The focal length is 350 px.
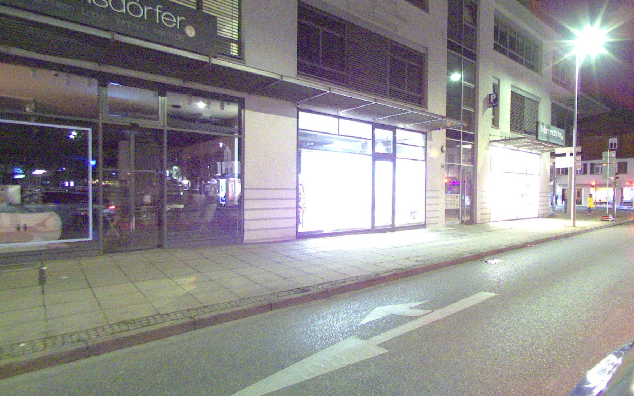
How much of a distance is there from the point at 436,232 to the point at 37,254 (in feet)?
35.1

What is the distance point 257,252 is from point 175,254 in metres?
1.65

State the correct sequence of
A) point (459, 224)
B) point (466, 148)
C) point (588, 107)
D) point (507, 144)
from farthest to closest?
1. point (588, 107)
2. point (507, 144)
3. point (466, 148)
4. point (459, 224)

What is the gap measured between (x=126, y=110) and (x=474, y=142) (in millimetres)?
13898

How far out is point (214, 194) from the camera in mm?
10767

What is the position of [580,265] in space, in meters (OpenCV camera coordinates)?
(5.55, 1.37, 7.46)

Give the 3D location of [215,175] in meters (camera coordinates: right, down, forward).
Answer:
(-3.49, -0.73, 12.15)

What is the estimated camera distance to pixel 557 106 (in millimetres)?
23192

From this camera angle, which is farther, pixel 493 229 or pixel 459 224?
pixel 459 224

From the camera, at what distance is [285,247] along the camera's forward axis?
8279 mm

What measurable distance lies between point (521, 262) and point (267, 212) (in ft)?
19.6

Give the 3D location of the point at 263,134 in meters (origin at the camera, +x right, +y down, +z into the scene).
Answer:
(-1.36, -1.55, 9.01)

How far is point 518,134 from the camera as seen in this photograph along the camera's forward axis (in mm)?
18388

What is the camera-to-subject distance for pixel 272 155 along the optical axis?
361 inches

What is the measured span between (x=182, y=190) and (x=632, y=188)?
57243 millimetres

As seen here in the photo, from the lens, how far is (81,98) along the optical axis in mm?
8831

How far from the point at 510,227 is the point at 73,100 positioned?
15.5m

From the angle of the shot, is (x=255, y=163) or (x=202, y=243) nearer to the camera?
(x=202, y=243)

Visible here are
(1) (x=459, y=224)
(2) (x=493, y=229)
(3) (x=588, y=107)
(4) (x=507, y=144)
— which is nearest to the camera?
(2) (x=493, y=229)

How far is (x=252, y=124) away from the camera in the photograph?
28.8 feet

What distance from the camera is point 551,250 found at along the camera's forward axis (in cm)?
937

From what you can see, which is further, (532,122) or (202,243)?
(532,122)

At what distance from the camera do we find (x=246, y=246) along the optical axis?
821 cm
